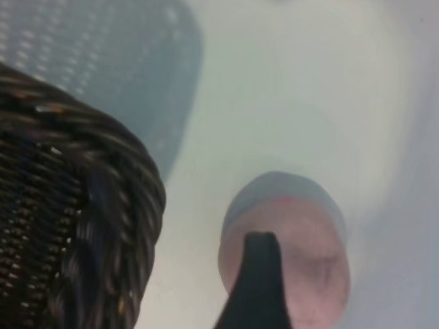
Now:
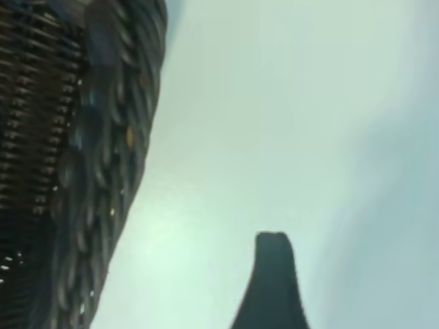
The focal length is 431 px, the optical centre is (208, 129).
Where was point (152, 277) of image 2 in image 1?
out of view
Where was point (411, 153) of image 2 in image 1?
[391, 293]
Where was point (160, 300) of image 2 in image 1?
out of view
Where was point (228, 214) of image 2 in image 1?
out of view
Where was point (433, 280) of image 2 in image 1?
out of view
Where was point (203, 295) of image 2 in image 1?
out of view
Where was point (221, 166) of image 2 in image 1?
[207, 294]
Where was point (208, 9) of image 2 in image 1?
[205, 145]
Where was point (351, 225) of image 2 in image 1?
out of view
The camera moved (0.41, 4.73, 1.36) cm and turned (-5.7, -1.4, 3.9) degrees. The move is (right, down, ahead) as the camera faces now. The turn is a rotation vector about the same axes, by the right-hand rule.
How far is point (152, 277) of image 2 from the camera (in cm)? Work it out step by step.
In image 1: out of view, so can't triangulate
Estimated depth ~ 24.7 cm
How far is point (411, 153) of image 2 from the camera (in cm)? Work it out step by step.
In image 1: (391, 293)
Lens distortion: small
Corrected for the turn = (391, 293) rotated by (5.7, 1.4, -3.9) degrees = (407, 234)
Disparity in y = 234 - 153 = 81 px
Pixels from centre = 234 - 129 = 105 px
Depth = (focal length * move down - pixels from centre * move ahead) / disparity = (431 * 4.73 - 105 * 1.36) / 81 = (2038.63 - 142.8) / 81 = 1895.83 / 81 = 23.4 cm
